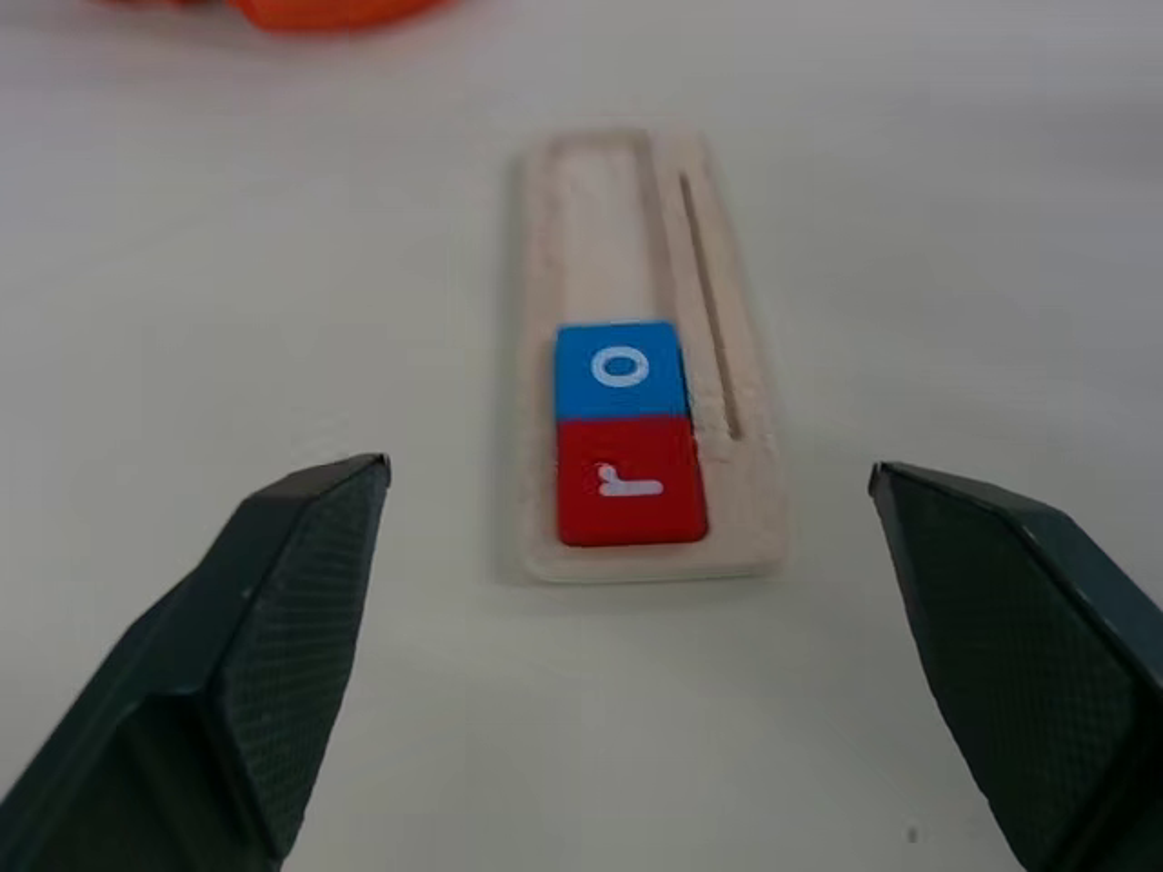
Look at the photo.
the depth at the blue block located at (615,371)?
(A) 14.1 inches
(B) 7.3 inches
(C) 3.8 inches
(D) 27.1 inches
B

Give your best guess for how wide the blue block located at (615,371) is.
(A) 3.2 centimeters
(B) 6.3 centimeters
A

